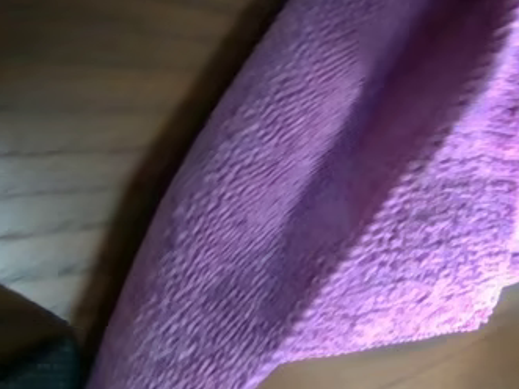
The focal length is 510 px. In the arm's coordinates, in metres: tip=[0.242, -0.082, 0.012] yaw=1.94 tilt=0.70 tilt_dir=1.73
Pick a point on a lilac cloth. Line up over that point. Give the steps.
Lilac cloth: pixel (460, 88)
Spot straight below the gripper: (275, 328)
Gap right in the image: about 0.049 m
Gap up in the image: about 0.038 m
Image right, in the arm's axes = (cos(yaw), sin(yaw)) = (cos(1.94), sin(1.94)) = (-0.361, 0.933)
Image up, in the arm's axes = (-sin(yaw), cos(yaw)) = (-0.933, -0.361)
Move = gap right * image right + gap up * image up = 0.049 * (-0.361, 0.933) + 0.038 * (-0.933, -0.361) = (-0.053, 0.032) m
Goal = tip + move = (0.242, -0.082) + (-0.053, 0.032) = (0.189, -0.050) m
Distance to move = sqrt((-0.053)^2 + 0.032^2) = 0.062 m
Lined up already (within 0.02 m)? 0.062 >= 0.02, so no
